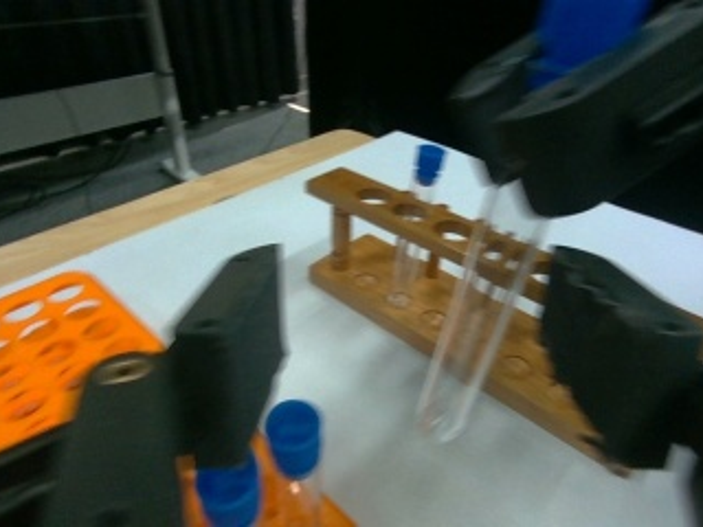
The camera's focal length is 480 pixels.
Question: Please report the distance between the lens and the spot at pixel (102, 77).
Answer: Around 1.93 metres.

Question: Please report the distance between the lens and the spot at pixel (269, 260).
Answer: Around 0.10 metres.

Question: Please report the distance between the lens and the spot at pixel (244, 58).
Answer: Around 2.37 metres.

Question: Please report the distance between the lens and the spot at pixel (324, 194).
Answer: Around 0.31 metres.

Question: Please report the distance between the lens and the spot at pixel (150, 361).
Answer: Around 0.07 metres.

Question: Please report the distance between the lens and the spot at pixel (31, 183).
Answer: Around 1.84 metres.

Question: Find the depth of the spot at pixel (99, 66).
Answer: Around 1.90 metres.

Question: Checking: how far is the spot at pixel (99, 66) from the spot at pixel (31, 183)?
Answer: Around 0.52 metres.

